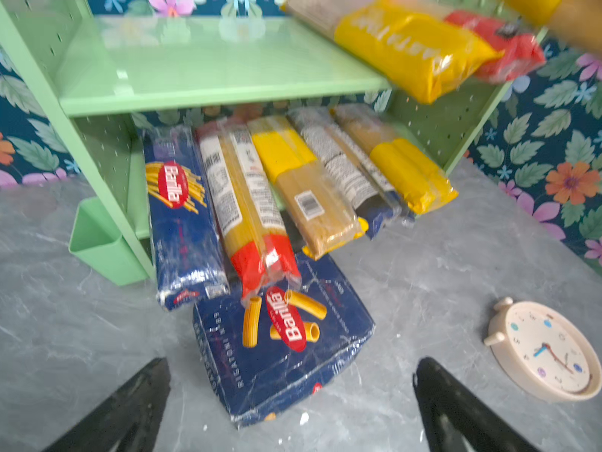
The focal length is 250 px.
Question: are my fingertips right of the wide Barilla box near 277,347? Yes or no?
Answer: Yes.

Question: To keep away from the long Barilla spaghetti box near 184,232, should the gripper head left or head right?
Answer: Right.

Question: For the wide Barilla box near 277,347 to reach the long Barilla spaghetti box near 184,232, which vertical direction in the image does it need to move?
Answer: Up.

